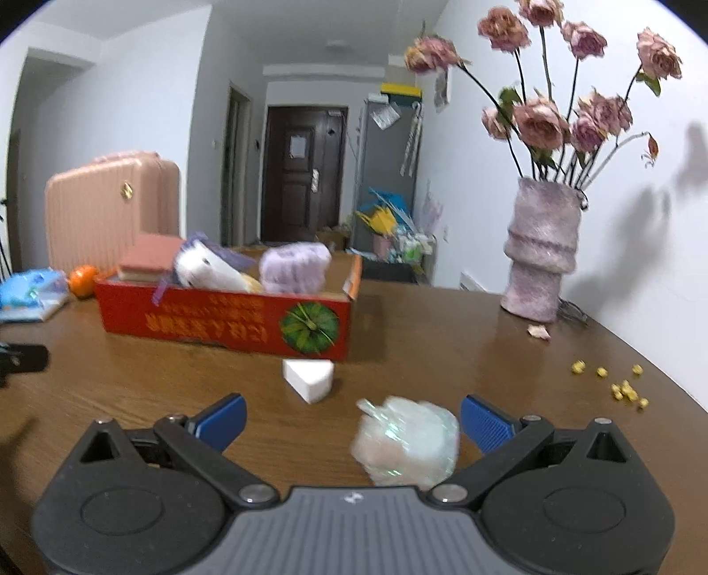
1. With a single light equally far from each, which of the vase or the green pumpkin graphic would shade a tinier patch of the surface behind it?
The green pumpkin graphic
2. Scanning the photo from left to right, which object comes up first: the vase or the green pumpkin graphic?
The green pumpkin graphic
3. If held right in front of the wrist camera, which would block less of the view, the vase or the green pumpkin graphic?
The green pumpkin graphic
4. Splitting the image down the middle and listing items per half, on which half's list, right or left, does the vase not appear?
Left
